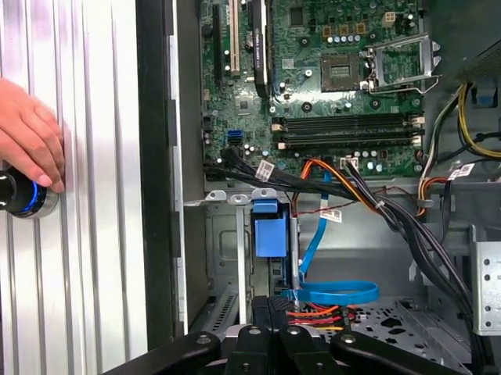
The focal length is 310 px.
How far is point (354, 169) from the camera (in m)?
0.31
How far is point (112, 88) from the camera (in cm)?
39.6
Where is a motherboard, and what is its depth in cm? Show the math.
Location: (291, 95)
Endpoints: (203, 89), (415, 89)
Size in pixels = 415 - 203 = 212 px
True size ≈ 23.2 cm
Distance = focal length · true size / size in pixels = 310 · 23.2 / 212 = 33.9 cm
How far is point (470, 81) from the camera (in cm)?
31.7
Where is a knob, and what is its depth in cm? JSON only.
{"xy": [23, 198], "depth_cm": 36.5}
